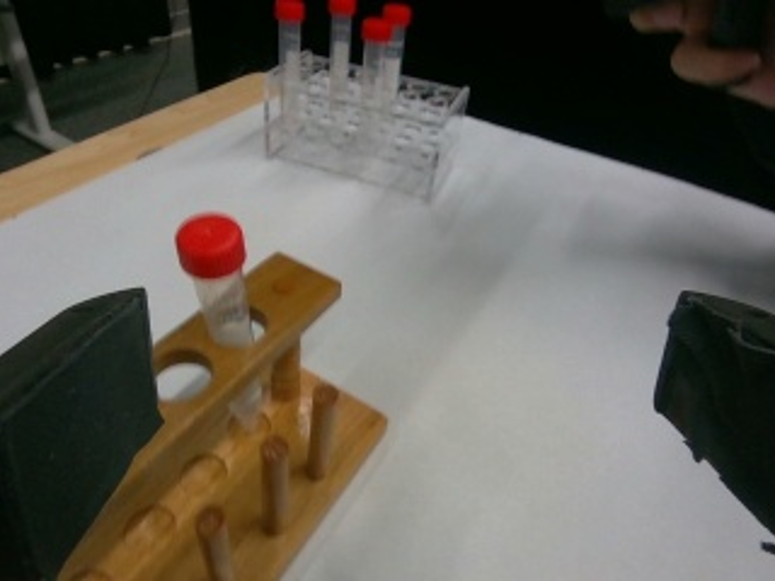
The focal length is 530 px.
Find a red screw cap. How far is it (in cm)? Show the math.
Pixel: (211, 240)
Edge pixels: (178, 245), (243, 245)
Span in the image = 243 - 178 = 65 px
Real span ≈ 2.0 cm
Depth = focal length × real span / span in the image = 530 × 2.0 / 65 = 16.3 cm
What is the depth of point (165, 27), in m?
2.433
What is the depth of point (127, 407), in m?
0.078
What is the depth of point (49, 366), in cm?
6.2
